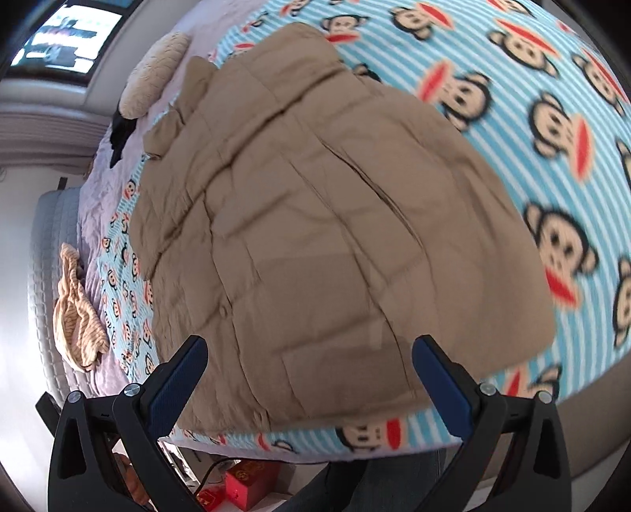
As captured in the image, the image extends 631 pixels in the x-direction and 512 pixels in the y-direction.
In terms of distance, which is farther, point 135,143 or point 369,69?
point 135,143

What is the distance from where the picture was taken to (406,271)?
15.8 centimetres

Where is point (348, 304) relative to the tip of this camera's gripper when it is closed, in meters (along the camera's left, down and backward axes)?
(-0.028, -0.011, -0.047)

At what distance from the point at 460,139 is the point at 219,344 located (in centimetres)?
30.8

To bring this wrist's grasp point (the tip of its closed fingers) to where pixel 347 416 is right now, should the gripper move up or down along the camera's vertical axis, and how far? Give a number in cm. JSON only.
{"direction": "down", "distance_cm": 8.9}

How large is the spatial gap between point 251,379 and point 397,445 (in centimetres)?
15.8

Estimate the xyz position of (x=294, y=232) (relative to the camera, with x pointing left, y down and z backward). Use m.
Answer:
(0.012, -0.031, -0.204)

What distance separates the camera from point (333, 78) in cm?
19.4

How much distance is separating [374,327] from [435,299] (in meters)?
0.048

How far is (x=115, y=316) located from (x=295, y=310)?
32.29 inches

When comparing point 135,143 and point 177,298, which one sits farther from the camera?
point 135,143

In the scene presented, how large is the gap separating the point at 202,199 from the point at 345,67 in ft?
0.819

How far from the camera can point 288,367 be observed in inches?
7.86

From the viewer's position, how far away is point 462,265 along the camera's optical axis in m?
0.139

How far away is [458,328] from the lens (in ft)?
0.446

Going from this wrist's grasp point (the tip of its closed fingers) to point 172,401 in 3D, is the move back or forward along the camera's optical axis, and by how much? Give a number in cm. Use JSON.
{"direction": "back", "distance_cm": 5.9}

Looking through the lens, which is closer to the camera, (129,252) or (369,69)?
(369,69)

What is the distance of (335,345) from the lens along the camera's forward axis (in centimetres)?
18.0

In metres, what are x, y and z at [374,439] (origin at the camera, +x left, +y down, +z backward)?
(-0.061, 0.159, -0.180)

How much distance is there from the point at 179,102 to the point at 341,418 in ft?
1.716

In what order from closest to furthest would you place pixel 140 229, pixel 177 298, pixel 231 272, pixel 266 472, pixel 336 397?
pixel 336 397 < pixel 231 272 < pixel 177 298 < pixel 140 229 < pixel 266 472

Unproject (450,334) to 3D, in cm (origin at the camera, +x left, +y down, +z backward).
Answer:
(-9.5, 4.4, -13.8)

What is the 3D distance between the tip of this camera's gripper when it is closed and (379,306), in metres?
0.061

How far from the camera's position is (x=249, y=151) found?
253mm

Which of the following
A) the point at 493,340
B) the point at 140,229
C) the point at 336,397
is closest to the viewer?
the point at 493,340

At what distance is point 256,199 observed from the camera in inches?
9.27

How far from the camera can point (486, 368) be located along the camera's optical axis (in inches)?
4.82
